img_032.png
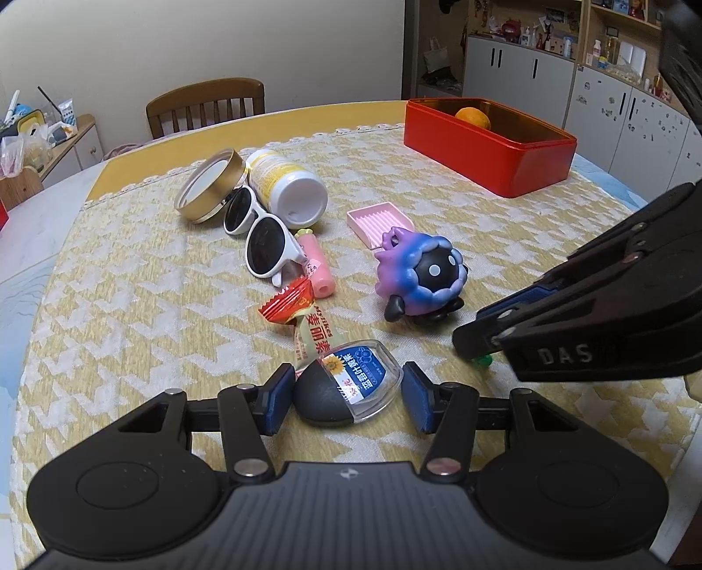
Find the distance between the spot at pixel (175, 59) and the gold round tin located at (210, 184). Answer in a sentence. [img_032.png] Between the spot at pixel (175, 59) and the gold round tin located at (210, 184), the distance is 103.5 centimeters.
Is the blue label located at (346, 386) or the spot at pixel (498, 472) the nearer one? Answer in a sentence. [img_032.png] In the comparison between the blue label located at (346, 386) and the spot at pixel (498, 472), the closer to the camera is the spot at pixel (498, 472).
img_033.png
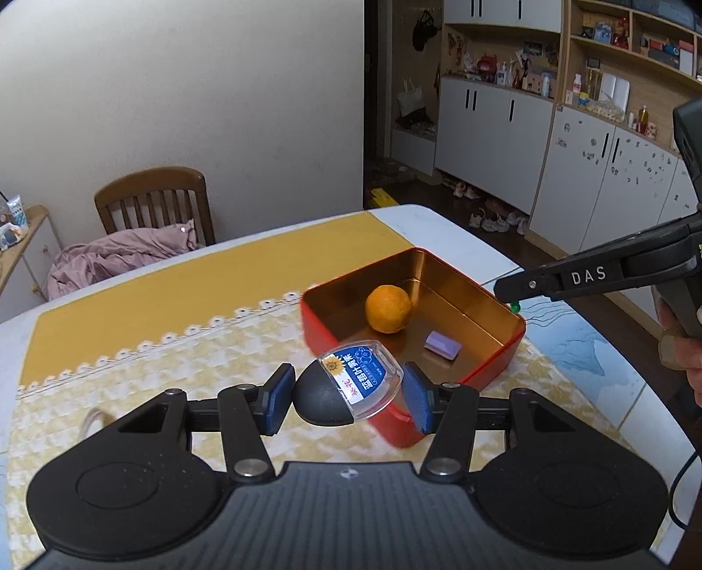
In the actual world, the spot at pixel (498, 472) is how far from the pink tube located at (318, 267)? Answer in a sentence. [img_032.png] The estimated distance from the pink tube located at (318, 267) to the spot at pixel (498, 472) is 16.9 centimeters.
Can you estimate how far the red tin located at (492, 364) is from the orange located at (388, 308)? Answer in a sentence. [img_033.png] The Euclidean distance from the orange located at (388, 308) to the red tin located at (492, 364) measures 12.3 centimeters.
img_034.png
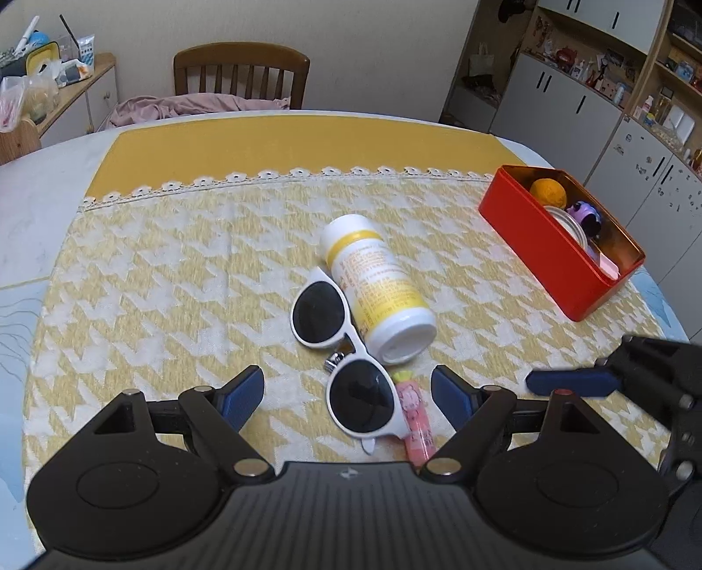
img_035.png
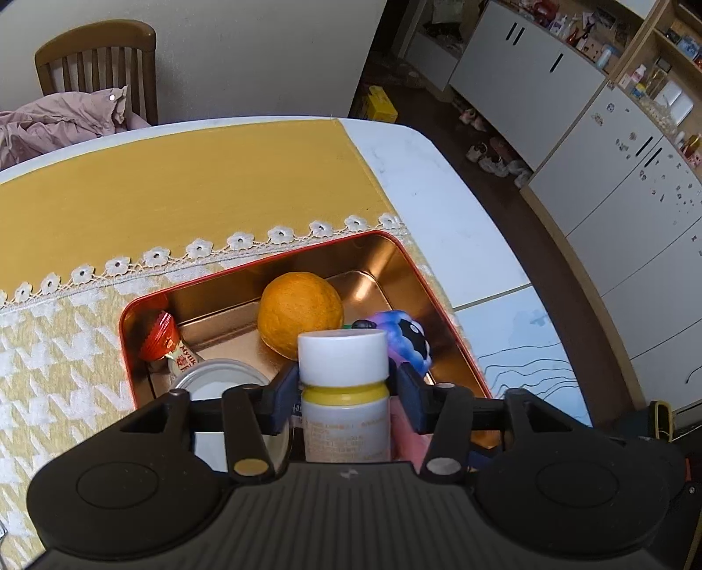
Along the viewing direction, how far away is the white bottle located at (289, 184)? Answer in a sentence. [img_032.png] The estimated depth of the white bottle located at (289, 184) from the camera is 21.8 centimeters.
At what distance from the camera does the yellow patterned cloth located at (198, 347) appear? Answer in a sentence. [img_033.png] The depth of the yellow patterned cloth located at (198, 347) is 36.6 centimeters.
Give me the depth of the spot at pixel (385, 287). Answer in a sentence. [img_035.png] The spot at pixel (385, 287) lies at roughly 24.9 centimeters from the camera.
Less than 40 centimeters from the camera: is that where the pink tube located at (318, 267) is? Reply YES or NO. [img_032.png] YES
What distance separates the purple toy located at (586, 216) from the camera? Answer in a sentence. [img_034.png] Looking through the camera, the purple toy located at (586, 216) is about 32.9 centimeters away.
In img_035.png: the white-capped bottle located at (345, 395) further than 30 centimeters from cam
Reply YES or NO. NO
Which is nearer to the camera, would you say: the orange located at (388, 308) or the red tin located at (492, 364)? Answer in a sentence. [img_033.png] Measured from the camera, the closer of the orange located at (388, 308) and the red tin located at (492, 364) is the red tin.
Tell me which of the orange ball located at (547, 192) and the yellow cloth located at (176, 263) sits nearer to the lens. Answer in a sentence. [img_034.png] Of the orange ball located at (547, 192) and the yellow cloth located at (176, 263), the one in front from the camera's view is the yellow cloth.
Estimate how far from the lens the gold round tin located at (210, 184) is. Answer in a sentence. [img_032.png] The range from the camera to the gold round tin located at (210, 184) is 24.4 centimeters.
